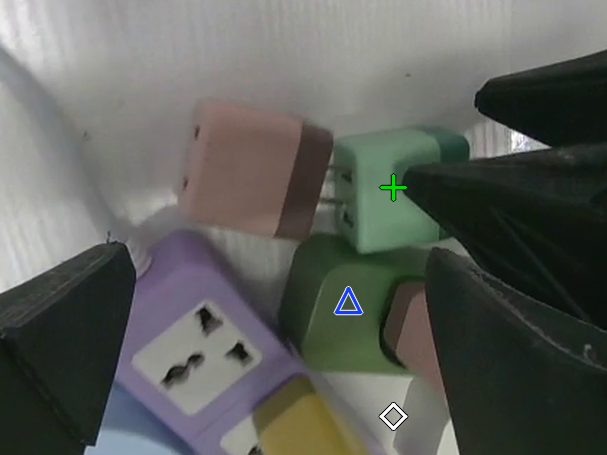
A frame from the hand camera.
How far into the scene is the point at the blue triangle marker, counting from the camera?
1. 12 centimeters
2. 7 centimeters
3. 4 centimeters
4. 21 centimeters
4.
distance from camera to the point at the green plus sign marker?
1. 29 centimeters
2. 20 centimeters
2.
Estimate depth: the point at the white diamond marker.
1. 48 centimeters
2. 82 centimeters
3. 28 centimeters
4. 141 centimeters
3.
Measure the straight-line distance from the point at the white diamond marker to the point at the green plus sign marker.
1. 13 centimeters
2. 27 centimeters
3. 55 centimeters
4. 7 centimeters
1.
